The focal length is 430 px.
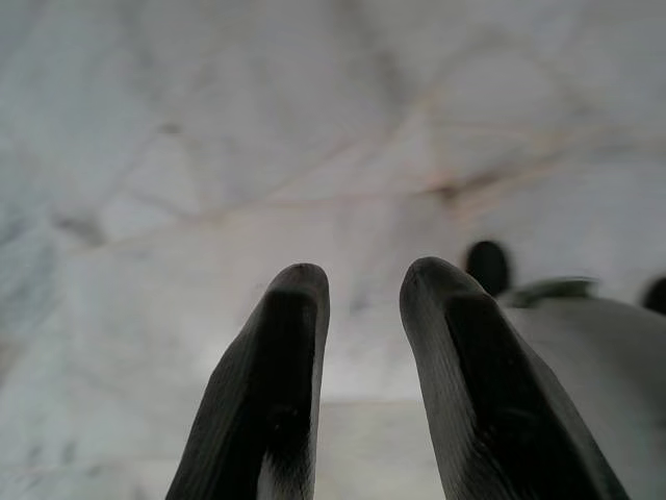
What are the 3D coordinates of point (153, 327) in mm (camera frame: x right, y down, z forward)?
(-348, 146, 801)

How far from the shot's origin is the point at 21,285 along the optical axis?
844mm

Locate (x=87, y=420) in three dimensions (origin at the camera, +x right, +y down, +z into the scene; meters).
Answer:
(-0.493, 0.335, 0.834)

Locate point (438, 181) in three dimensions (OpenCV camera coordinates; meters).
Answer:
(0.154, -0.105, 0.648)

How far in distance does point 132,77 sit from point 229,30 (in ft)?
0.675

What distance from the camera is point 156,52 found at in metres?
0.799

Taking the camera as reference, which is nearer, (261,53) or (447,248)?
(447,248)

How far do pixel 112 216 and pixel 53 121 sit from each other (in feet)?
0.746

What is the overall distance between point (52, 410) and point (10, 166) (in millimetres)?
496

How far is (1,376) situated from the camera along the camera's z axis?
0.863 meters

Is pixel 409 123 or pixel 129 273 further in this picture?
pixel 129 273

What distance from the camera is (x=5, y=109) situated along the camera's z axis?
0.843 m

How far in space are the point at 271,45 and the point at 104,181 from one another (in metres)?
0.409

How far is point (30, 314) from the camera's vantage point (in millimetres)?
843

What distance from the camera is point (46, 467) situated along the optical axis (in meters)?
0.855

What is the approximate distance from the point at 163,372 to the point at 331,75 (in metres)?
0.629

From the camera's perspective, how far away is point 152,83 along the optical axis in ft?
2.624

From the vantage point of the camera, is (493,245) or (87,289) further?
(87,289)

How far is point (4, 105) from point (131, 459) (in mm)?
744

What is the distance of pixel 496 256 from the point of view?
627 millimetres

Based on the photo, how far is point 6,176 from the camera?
845 mm
